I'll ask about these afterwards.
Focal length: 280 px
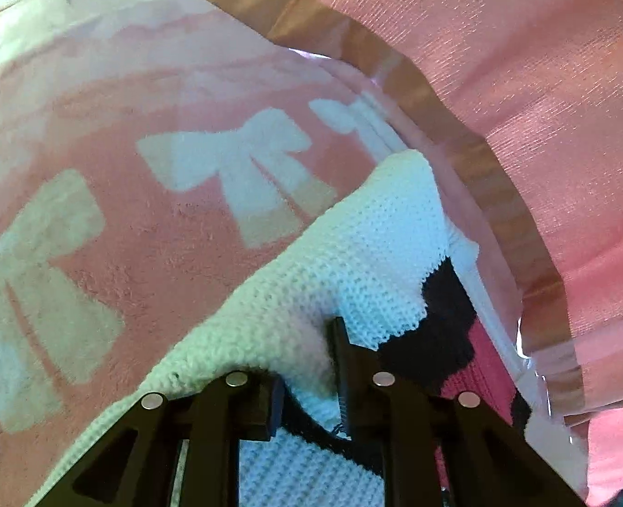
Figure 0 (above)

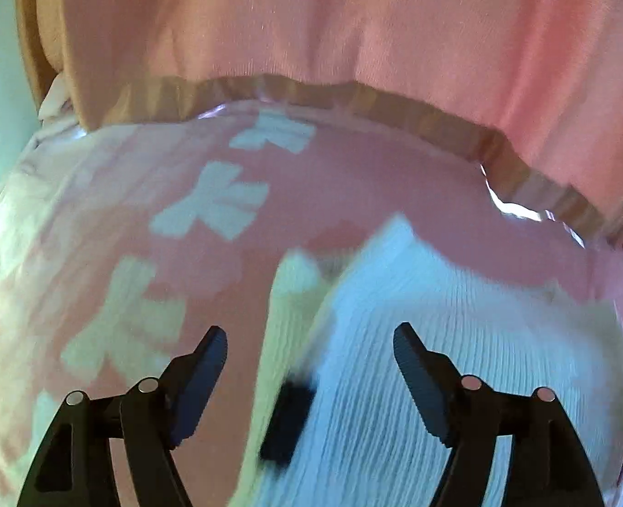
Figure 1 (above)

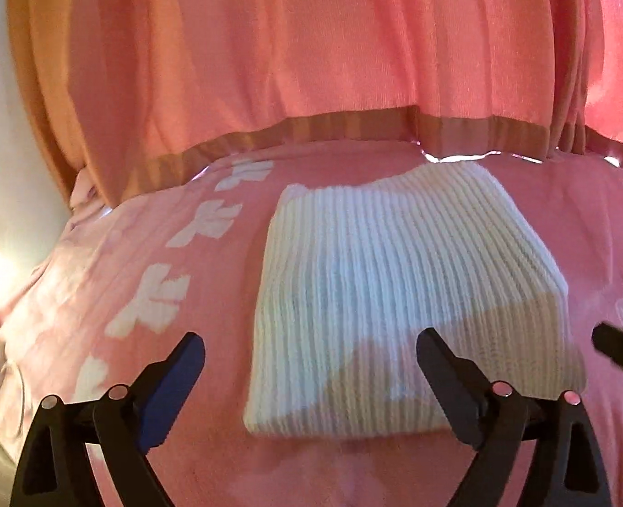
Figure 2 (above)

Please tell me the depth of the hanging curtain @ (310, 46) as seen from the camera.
0.351 m

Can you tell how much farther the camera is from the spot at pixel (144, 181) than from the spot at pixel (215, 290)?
0.186 m

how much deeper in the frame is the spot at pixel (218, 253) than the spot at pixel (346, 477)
0.188 m

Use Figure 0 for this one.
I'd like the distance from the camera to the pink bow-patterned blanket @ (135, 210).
0.109 m

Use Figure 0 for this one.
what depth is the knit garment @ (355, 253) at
0.126 m

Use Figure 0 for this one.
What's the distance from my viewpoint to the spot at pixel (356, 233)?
0.132 m

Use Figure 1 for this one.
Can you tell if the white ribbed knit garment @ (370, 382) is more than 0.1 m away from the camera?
yes

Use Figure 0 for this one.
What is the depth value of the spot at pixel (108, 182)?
0.104 m

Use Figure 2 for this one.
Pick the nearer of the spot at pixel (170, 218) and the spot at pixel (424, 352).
the spot at pixel (424, 352)

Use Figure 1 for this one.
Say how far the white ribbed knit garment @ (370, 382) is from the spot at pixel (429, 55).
0.343 m

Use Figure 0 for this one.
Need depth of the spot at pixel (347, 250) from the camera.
0.126 m

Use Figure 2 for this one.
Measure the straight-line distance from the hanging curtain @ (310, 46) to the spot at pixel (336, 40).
0.043 m

